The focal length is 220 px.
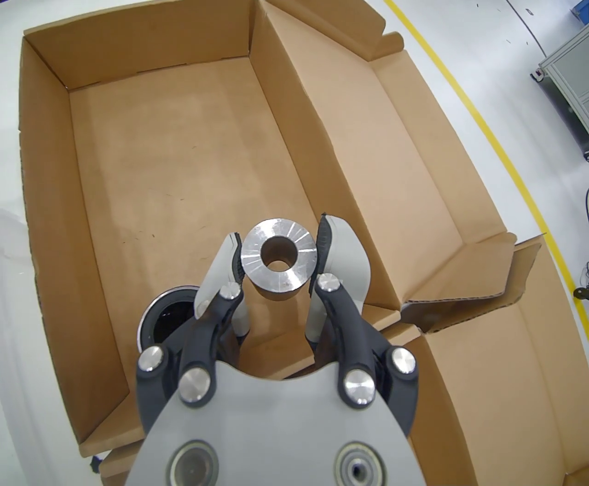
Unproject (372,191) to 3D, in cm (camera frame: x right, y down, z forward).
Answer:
(7.0, -3.3, 17.5)

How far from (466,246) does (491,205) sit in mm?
77

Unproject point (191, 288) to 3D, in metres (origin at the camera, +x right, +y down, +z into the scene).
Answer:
(-0.056, 0.033, 0.130)

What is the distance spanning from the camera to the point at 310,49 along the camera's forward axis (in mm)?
213

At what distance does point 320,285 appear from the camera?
0.287ft

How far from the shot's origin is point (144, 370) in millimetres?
65

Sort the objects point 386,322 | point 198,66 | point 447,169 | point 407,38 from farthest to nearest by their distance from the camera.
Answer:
point 407,38 → point 447,169 → point 198,66 → point 386,322

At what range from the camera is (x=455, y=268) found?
19.3cm

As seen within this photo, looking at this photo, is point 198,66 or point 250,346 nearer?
point 250,346

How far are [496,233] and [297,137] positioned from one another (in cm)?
28.9

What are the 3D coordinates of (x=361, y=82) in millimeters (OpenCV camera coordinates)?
(95, -186, 263)

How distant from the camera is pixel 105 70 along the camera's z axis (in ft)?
0.691

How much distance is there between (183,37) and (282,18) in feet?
0.334

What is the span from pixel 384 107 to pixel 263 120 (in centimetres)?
16.4

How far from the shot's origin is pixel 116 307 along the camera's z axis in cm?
17.7

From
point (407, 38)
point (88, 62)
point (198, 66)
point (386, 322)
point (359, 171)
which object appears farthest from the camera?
point (407, 38)

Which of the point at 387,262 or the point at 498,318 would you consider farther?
the point at 498,318

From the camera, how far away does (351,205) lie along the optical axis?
16.9 centimetres

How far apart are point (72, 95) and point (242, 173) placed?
19.6cm

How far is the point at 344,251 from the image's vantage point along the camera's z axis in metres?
0.102

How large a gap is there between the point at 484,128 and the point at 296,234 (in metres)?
1.785

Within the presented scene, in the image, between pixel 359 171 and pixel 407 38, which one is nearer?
pixel 359 171

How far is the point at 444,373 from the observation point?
5.62 inches
